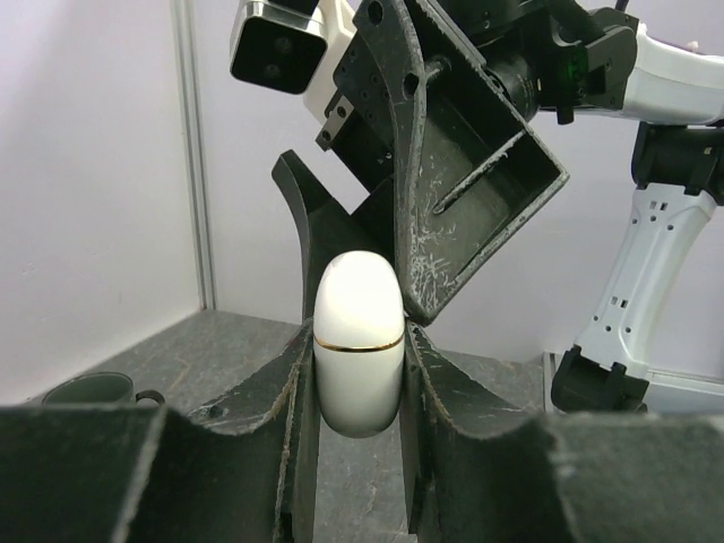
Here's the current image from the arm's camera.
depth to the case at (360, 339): 4 in
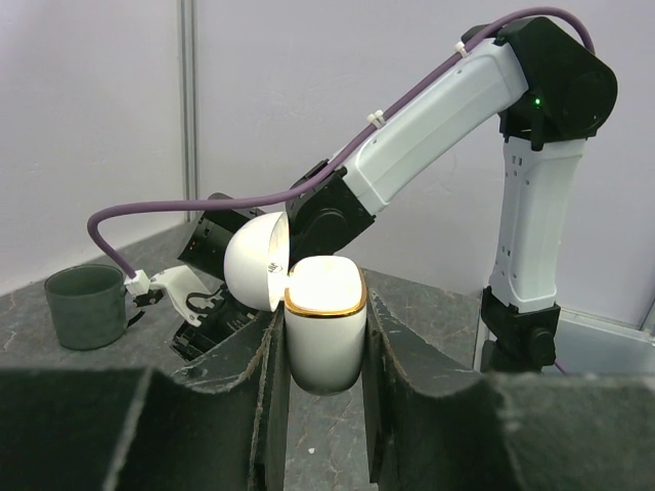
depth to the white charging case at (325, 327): 4 in
